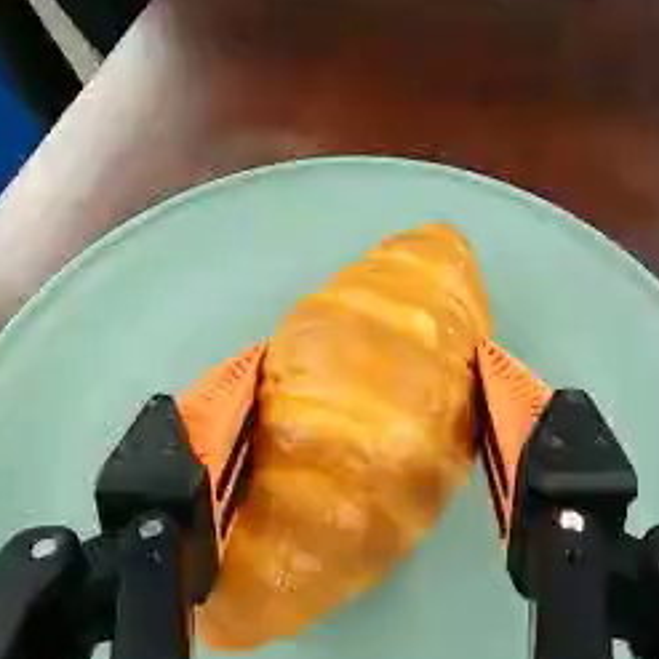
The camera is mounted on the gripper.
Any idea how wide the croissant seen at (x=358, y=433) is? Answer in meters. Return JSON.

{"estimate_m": 0.058}

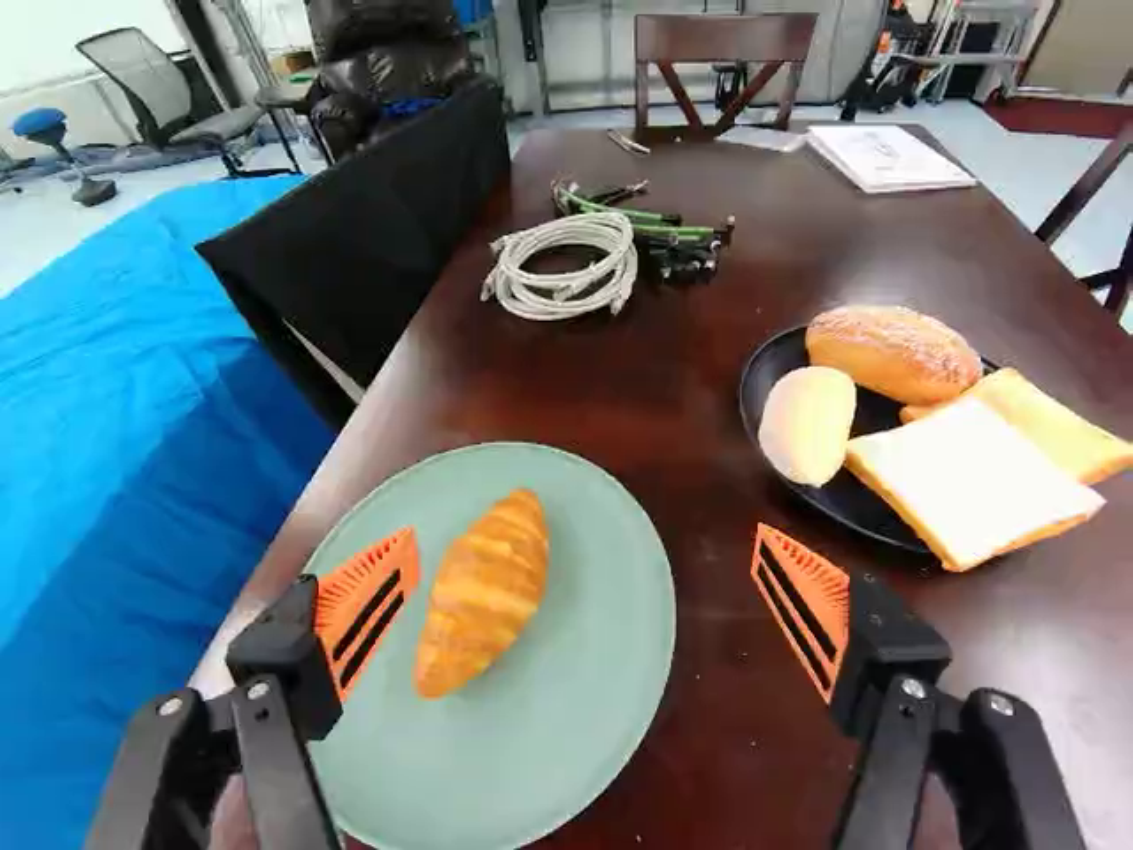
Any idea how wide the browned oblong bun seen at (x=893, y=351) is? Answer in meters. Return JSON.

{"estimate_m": 0.073}

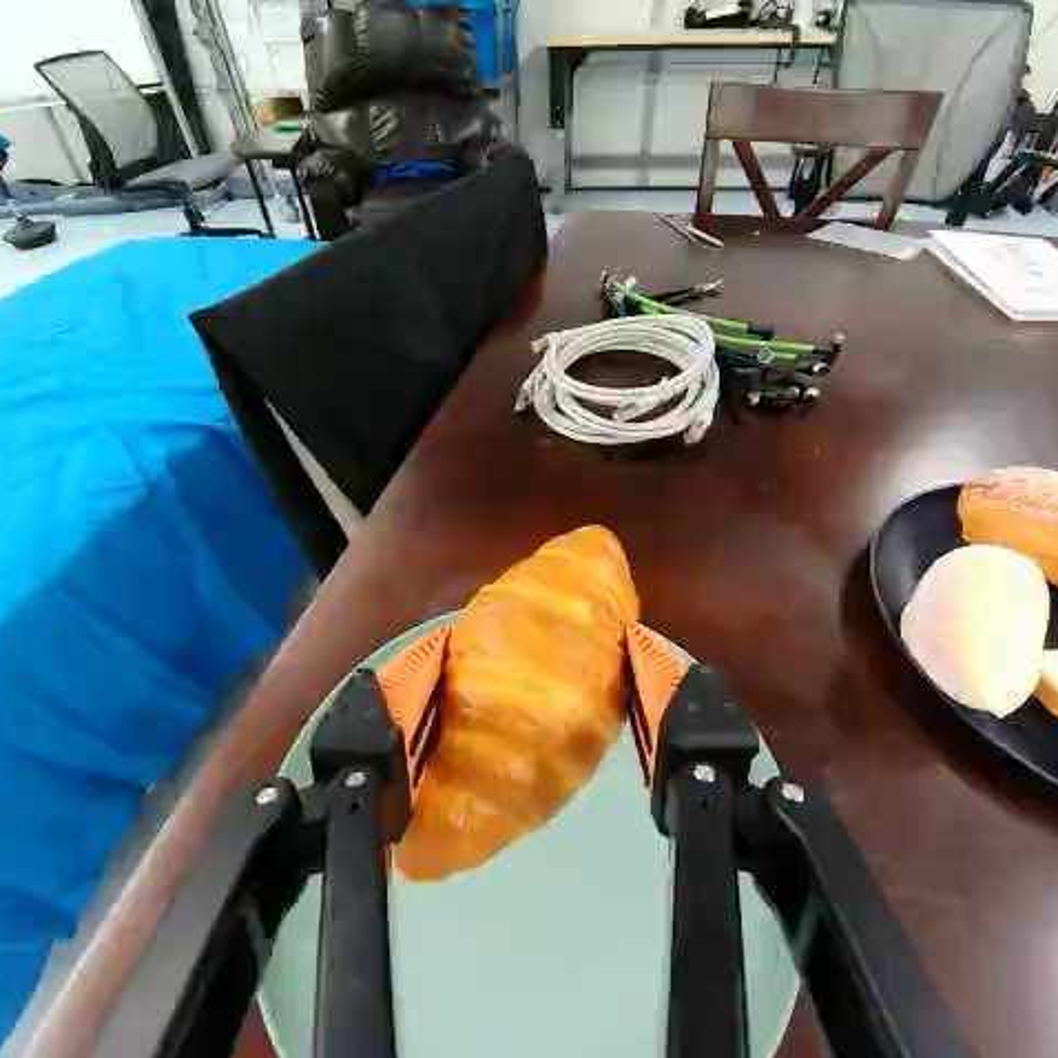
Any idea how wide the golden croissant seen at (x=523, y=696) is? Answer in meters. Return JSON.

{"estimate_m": 0.056}

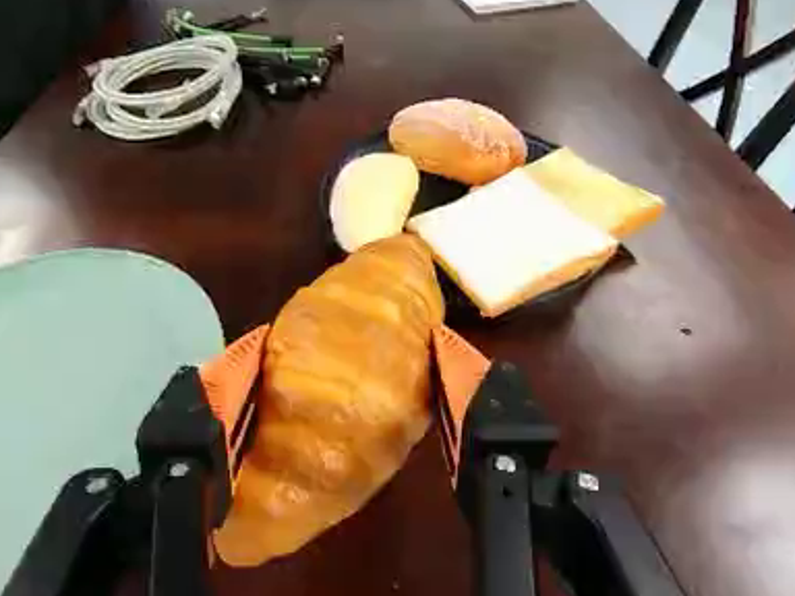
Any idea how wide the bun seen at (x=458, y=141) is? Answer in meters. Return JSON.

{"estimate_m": 0.071}

